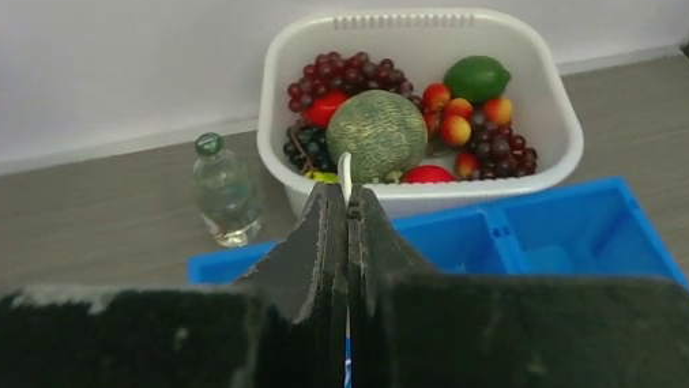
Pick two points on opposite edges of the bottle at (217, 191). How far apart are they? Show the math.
Real size: about 6.0 cm
Endpoints: (196, 199), (250, 180)
Size in the image = sqrt((250 - 196)^2 + (199 - 180)^2) = 57 px
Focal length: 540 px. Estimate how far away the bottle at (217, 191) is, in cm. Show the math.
Distance = focal length * real size / size in the image = 540 * 6.0 / 57 = 56.8 cm
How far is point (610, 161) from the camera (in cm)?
72.5
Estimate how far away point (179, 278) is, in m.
0.612
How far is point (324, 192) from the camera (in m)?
0.135
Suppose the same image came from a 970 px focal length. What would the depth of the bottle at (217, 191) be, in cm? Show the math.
Distance = focal length * real size / size in the image = 970 * 6.0 / 57 = 102.1 cm
